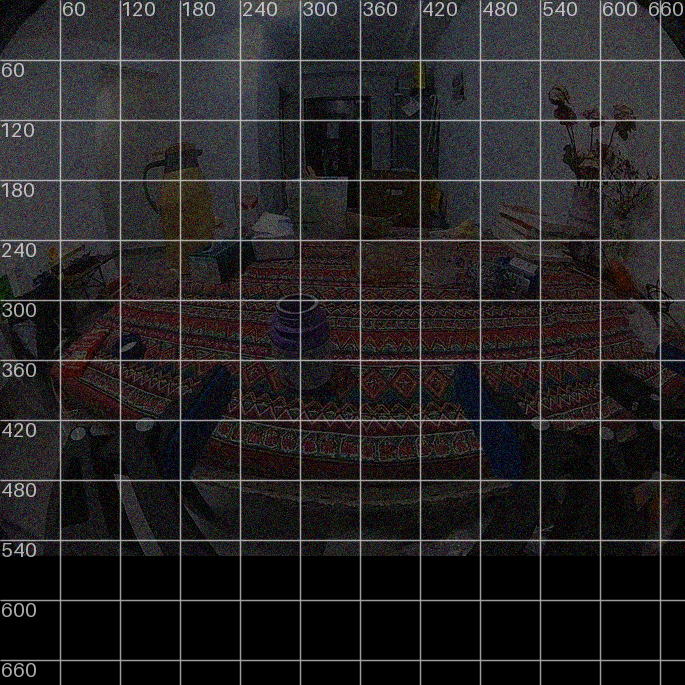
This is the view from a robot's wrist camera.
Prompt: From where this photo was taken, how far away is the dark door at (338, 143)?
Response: 451.2 cm

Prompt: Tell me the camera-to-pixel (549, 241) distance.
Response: 64.7 cm

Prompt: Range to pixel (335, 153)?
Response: 458.7 cm

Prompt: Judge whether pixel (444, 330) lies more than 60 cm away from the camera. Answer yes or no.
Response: no

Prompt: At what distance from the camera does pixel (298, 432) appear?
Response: 23.4 cm

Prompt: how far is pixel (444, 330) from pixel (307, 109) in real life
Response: 499.5 cm

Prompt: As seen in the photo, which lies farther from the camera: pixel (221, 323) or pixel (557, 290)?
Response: pixel (557, 290)

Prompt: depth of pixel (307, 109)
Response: 424.8 cm

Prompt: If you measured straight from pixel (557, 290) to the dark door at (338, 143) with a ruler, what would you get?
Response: 473.1 cm

